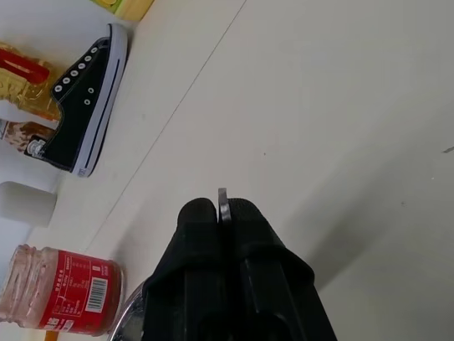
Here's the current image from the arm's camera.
the red label - width: 1.6 in
